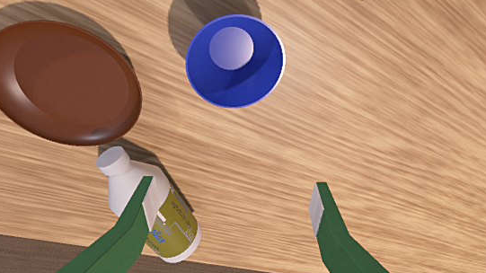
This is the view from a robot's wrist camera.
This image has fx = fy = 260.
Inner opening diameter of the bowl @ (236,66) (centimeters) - 8cm
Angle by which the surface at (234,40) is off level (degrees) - 0°
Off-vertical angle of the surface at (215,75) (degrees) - 32°
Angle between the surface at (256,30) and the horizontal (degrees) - 59°
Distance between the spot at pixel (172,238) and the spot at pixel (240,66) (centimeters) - 23cm
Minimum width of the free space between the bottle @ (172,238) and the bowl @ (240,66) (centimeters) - 11cm
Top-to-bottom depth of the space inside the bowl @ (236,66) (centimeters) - 4cm
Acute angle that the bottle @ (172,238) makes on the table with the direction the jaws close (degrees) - 73°
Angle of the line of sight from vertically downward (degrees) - 41°
